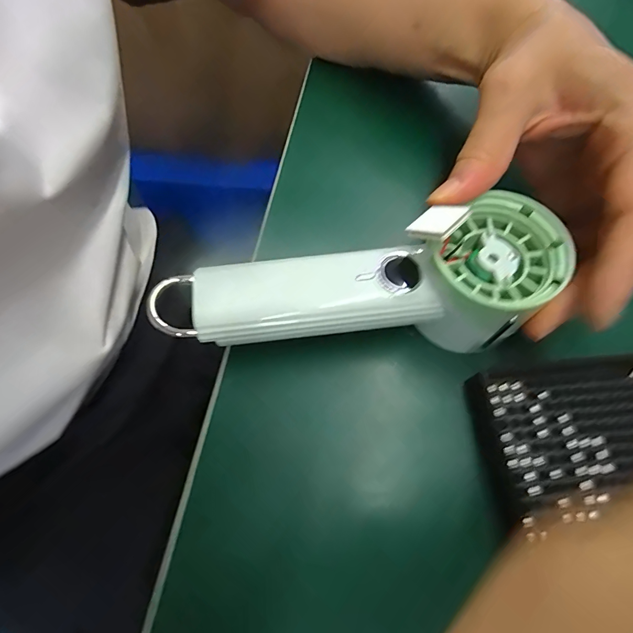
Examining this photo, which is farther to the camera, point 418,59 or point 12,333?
point 418,59

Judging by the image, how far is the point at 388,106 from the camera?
324 mm

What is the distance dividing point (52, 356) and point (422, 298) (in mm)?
235

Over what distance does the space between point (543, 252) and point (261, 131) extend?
74.2cm

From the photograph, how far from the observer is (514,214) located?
0.647 ft

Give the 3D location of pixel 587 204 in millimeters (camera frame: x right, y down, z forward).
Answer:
(154, -63, 228)

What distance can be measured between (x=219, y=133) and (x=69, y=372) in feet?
2.264

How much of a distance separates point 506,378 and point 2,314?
277 millimetres

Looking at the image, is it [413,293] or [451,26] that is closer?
[413,293]

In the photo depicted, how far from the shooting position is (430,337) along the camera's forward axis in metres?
0.222

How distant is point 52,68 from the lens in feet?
0.720

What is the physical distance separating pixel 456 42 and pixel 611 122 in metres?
0.116

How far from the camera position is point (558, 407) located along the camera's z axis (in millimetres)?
197

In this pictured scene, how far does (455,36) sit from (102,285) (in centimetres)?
28.5

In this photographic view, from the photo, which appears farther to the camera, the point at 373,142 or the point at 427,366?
the point at 373,142

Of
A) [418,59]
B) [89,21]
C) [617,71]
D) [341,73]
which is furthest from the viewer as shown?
[341,73]

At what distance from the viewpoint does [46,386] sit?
0.860 ft

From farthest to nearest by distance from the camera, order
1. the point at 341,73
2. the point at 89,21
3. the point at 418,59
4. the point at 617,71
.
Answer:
the point at 341,73, the point at 418,59, the point at 89,21, the point at 617,71

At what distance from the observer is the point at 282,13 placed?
1.039ft

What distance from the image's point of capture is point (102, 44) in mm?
236

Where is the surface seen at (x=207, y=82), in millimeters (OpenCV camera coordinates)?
(-213, -457, 785)

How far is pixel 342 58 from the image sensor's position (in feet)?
1.027

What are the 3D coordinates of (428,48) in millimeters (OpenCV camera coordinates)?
(71, -169, 254)
